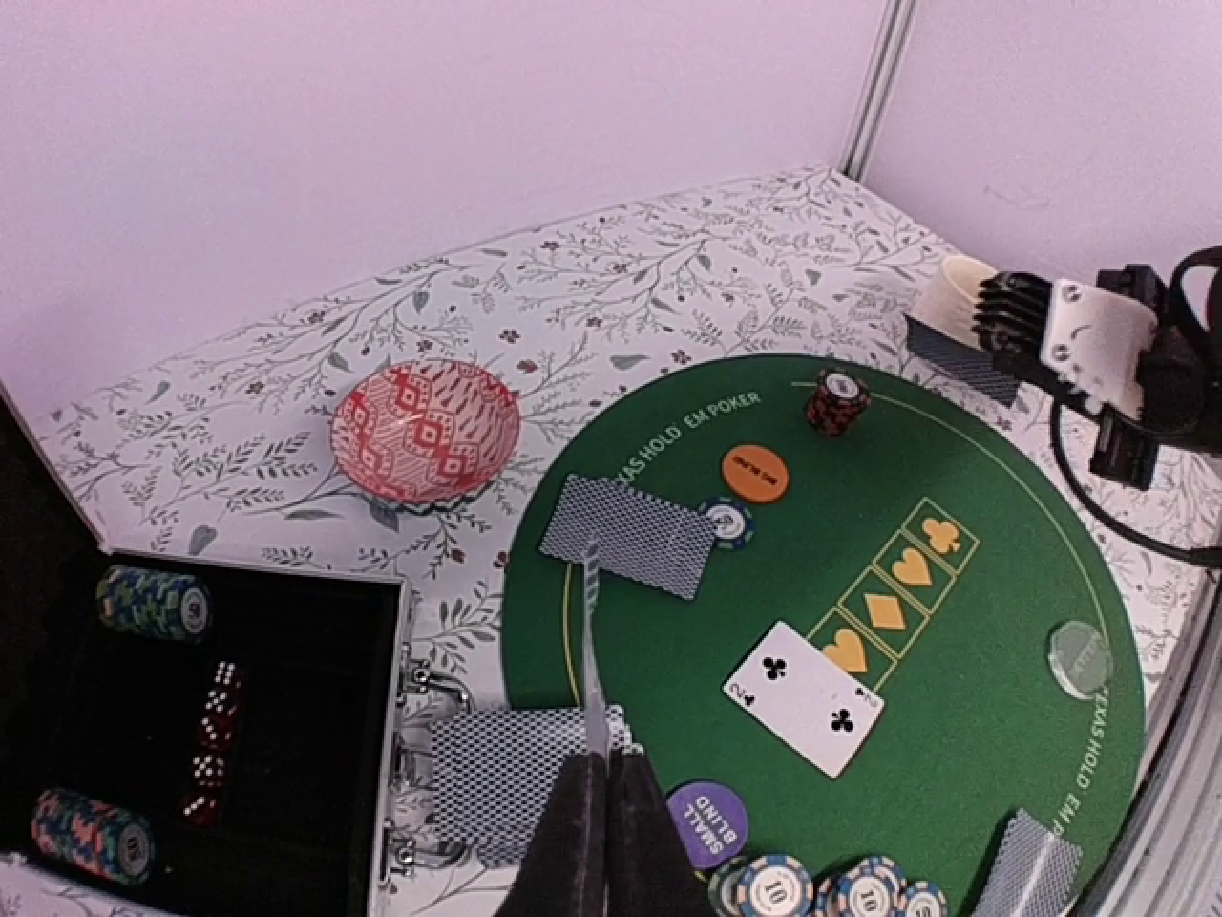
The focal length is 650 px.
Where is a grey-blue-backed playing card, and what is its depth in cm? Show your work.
Location: (655, 543)
Edge pixels: (556, 510), (706, 560)
Apparent size = √((706 − 556)² + (560 − 510)²) = 158 px
Actual size ≈ 10.0 cm
Distance from the camera = focal length × actual size / apparent size = 650 × 10.0 / 158 = 41.1 cm
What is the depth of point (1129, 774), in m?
0.311
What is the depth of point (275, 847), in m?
0.246
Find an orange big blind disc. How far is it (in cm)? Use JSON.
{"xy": [753, 469], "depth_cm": 45.3}
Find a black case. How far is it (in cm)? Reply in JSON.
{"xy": [100, 705], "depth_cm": 27.0}
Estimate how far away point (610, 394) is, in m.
0.494
